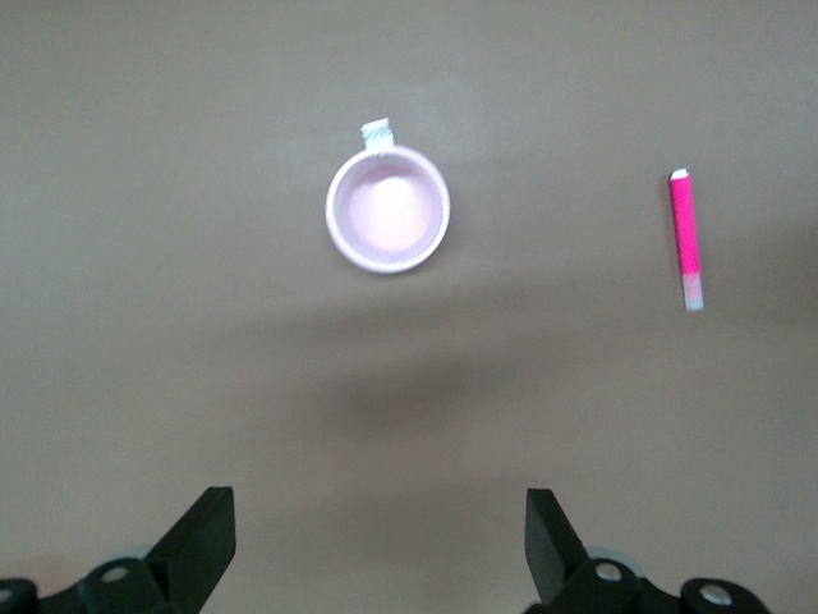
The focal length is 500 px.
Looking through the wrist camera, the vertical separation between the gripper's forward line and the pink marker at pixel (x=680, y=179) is 6 inches up.
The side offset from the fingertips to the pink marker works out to 10 inches right.
